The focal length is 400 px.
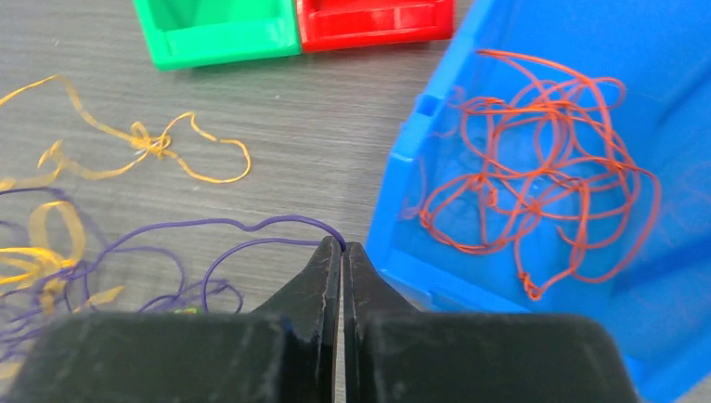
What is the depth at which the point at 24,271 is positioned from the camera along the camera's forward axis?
28.5 cm

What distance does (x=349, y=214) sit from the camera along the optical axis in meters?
0.286

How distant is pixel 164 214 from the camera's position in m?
0.297

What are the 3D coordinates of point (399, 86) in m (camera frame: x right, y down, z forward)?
(0.036, -0.094, 0.330)

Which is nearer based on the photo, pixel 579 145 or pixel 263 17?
pixel 579 145

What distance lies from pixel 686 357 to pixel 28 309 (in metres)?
0.379

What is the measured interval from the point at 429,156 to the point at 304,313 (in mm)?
145

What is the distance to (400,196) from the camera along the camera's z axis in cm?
18.3

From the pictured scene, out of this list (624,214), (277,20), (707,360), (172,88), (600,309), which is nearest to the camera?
(707,360)

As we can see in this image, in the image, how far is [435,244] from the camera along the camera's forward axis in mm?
267

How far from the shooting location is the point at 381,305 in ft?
0.284

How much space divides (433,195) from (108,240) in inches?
9.38

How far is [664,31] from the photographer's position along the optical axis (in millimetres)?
258

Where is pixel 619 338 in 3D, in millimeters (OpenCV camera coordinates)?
(141, 73, 214)

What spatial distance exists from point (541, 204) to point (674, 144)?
8.5cm

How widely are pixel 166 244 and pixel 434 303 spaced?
19.4 centimetres

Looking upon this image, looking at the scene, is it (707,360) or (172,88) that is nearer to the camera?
(707,360)

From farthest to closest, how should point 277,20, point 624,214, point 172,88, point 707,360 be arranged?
point 172,88 → point 277,20 → point 624,214 → point 707,360

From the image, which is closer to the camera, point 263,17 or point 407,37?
point 407,37

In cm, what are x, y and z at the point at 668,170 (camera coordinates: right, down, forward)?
(19.0, -1.9, 24.4)

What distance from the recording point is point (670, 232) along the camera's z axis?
0.213m

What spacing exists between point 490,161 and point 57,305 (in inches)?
12.60

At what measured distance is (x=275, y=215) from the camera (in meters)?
0.290
